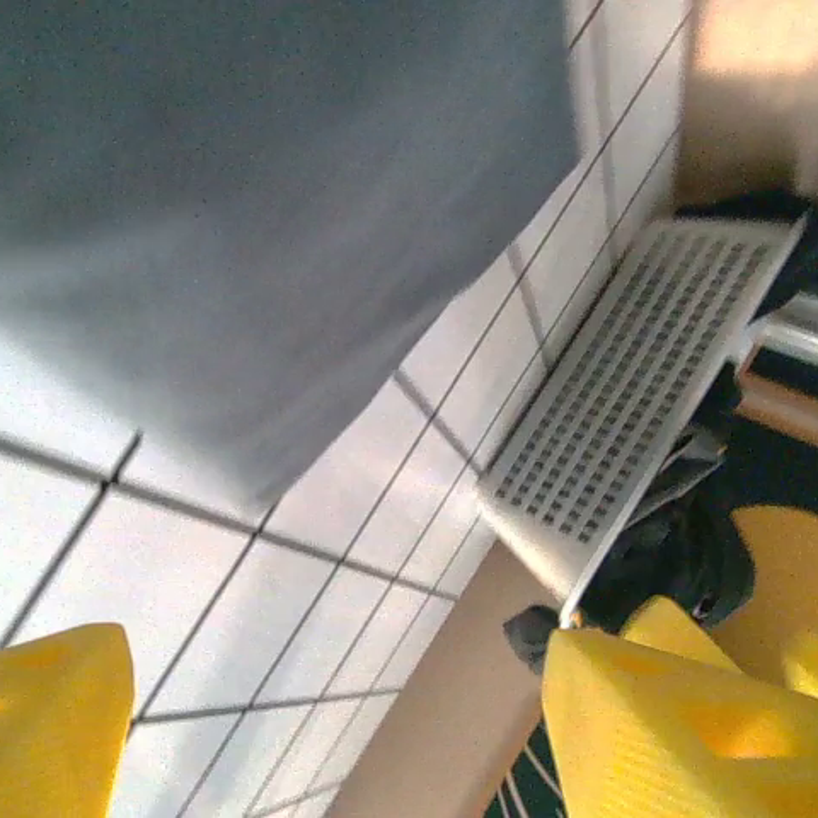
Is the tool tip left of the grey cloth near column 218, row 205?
No.

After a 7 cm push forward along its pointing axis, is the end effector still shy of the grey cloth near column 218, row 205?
Yes.

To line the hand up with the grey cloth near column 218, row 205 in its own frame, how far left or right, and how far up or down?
Left 2.8 cm and up 4.5 cm.

